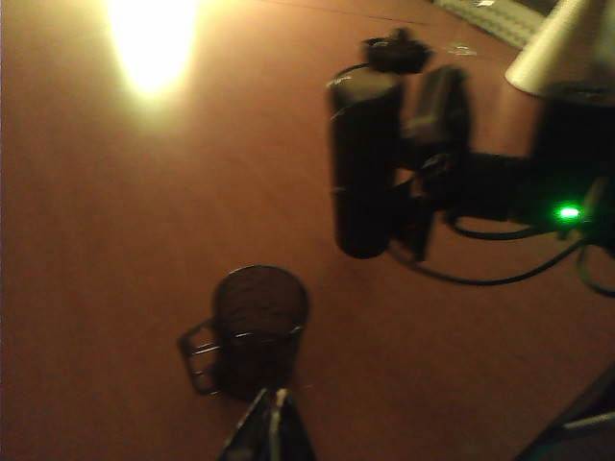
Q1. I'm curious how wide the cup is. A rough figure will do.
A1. 8 cm

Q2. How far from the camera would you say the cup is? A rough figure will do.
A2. 39 cm

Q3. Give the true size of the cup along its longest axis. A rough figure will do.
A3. 12 cm

